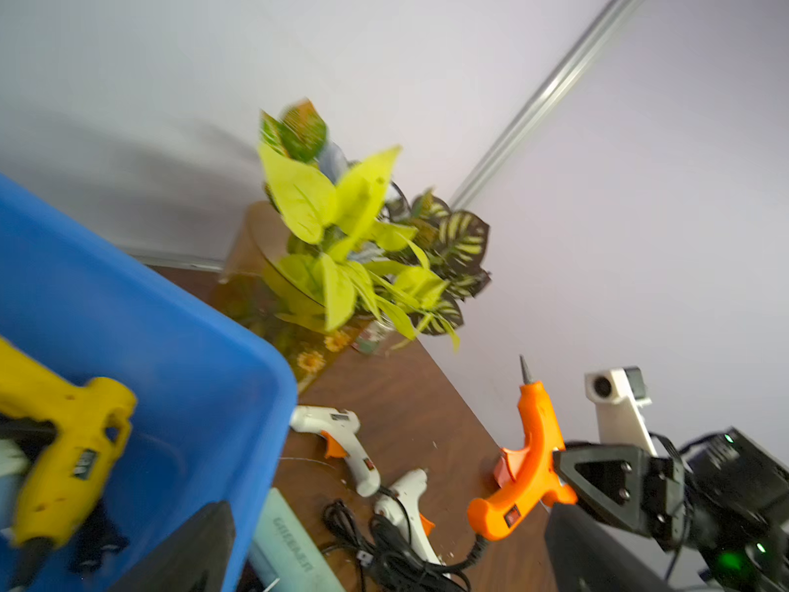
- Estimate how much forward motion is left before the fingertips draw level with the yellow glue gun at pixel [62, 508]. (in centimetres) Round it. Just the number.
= 6
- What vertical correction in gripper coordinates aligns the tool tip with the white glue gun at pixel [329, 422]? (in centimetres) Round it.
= down: 19
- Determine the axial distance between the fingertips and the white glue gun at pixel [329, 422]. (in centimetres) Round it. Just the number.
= 24
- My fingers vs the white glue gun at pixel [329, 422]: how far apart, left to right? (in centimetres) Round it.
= left: 6
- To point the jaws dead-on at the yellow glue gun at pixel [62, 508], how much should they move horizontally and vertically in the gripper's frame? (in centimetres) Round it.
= left: 18 / down: 8
